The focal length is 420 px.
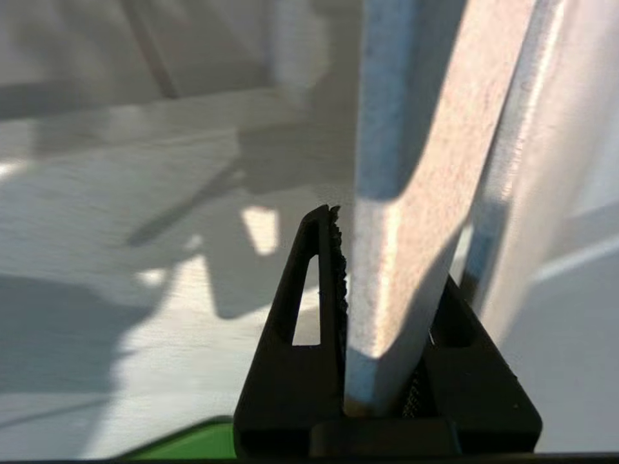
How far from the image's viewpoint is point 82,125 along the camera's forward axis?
193 millimetres

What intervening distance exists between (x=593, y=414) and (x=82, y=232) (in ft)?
1.201

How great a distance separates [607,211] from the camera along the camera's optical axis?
446mm

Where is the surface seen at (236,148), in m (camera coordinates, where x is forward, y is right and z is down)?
(0.220, -0.038, -0.044)

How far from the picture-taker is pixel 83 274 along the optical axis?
233mm

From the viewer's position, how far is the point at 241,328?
1.099ft

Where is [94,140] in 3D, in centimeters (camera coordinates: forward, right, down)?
(19.0, -9.7, -4.1)

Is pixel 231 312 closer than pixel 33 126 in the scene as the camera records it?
No

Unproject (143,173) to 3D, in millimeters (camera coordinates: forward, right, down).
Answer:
(209, -83, -29)

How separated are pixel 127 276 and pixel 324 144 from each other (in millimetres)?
140

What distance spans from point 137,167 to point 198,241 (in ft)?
0.208

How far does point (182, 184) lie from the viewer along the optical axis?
222 millimetres

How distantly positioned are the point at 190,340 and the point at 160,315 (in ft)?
0.144

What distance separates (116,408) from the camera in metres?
0.332

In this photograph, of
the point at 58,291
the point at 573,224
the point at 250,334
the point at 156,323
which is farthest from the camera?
the point at 573,224

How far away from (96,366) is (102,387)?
0.030 m

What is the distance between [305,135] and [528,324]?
26.3 centimetres

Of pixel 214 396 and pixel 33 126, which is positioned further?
pixel 214 396

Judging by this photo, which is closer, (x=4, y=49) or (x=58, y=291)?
(x=58, y=291)

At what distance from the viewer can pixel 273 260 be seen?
0.295m

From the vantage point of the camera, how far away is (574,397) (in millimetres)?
310

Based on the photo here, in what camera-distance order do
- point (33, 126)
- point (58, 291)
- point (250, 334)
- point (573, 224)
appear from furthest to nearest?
point (573, 224) → point (250, 334) → point (58, 291) → point (33, 126)

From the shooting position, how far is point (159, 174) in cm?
21.3
